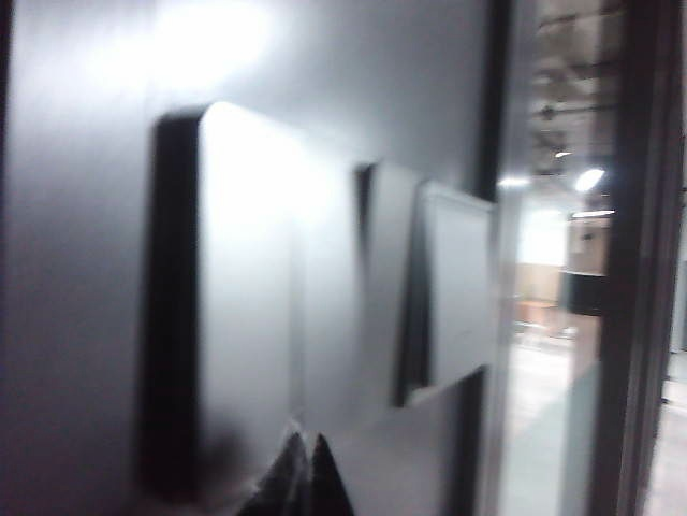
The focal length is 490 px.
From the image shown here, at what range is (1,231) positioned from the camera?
0.11 metres

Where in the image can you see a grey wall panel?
(86, 269)
